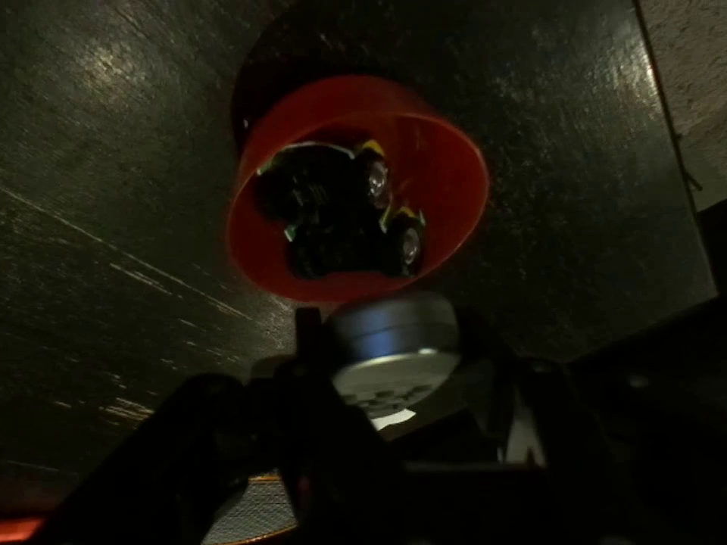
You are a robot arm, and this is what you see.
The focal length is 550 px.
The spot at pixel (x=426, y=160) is 0.8 in above the table.
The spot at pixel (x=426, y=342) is 5.8 in above the table.
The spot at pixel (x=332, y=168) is 1.7 in above the table.
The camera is 8.6 in above the table.
